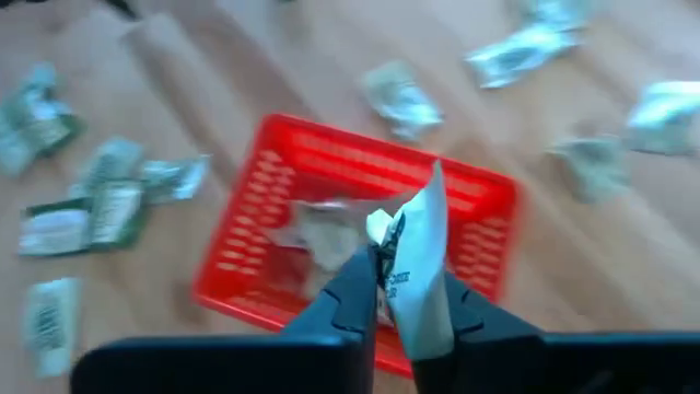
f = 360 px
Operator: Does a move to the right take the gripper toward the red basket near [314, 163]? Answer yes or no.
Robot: no
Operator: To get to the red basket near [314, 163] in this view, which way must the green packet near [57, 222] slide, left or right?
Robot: right
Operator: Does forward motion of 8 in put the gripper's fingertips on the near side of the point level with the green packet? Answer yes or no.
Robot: no
